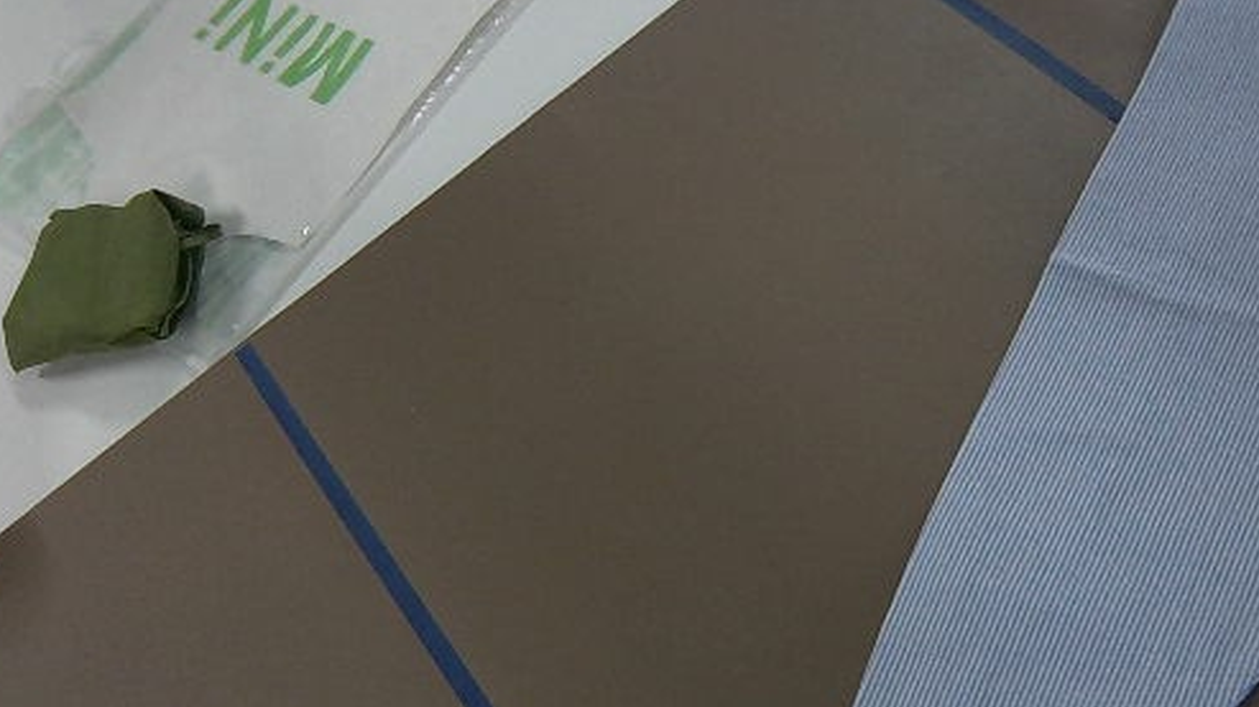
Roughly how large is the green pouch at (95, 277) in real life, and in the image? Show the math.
Real size ≈ 12.3 cm
Endpoints: (16, 295), (203, 254)
Apparent size = sqrt((203 - 16)^2 + (295 - 254)^2) = 191 px
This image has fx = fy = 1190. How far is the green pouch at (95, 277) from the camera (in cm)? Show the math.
Depth = focal length * real size / apparent size = 1190 * 12.3 / 191 = 76.6 cm
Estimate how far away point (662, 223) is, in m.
0.601
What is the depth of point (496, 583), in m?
0.536
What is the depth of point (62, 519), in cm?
60.3
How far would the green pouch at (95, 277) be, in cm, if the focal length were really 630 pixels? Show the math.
Depth = focal length * real size / apparent size = 630 * 12.3 / 191 = 40.6 cm
